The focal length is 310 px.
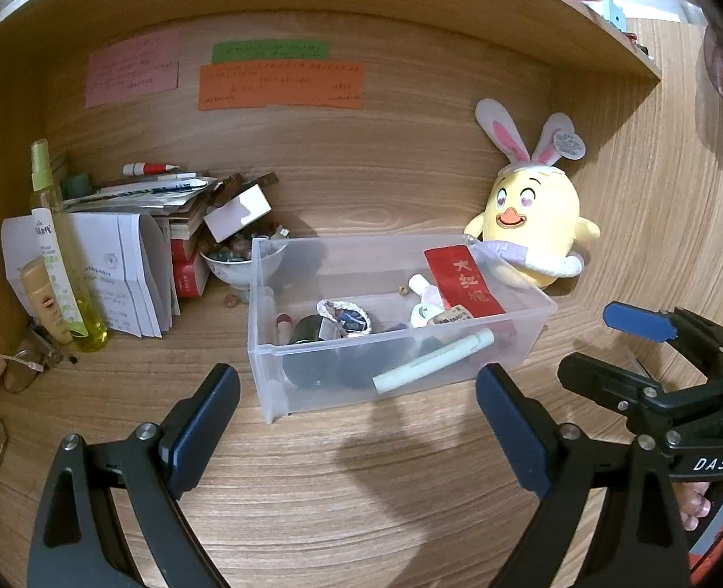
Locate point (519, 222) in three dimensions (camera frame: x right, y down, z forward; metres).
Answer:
(0.202, -0.090, 0.350)

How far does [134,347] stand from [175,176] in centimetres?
19.2

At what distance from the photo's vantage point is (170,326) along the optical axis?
0.932ft

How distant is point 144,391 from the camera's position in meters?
0.211

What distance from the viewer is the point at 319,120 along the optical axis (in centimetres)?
34.1

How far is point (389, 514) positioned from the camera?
0.159 m

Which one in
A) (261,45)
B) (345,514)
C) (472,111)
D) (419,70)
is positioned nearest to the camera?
(345,514)

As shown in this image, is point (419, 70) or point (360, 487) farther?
point (419, 70)

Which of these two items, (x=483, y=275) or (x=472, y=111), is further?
(x=472, y=111)

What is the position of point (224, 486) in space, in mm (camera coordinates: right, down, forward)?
(-90, 129, 161)

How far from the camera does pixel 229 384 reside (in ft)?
0.324

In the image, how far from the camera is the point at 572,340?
12.41 inches

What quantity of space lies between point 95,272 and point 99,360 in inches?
3.49

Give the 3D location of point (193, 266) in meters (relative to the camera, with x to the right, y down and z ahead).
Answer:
(-0.180, -0.028, 0.295)

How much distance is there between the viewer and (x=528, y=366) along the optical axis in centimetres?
27.9

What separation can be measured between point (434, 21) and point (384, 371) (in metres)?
0.400

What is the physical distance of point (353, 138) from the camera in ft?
1.192

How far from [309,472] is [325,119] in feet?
1.228

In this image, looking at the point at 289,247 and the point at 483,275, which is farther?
the point at 483,275

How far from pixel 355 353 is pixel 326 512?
0.108 metres

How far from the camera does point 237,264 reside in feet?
0.996

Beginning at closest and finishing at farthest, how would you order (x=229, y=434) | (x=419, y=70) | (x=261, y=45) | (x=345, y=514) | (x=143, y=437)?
(x=143, y=437)
(x=345, y=514)
(x=229, y=434)
(x=261, y=45)
(x=419, y=70)

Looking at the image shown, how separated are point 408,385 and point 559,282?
1.154ft
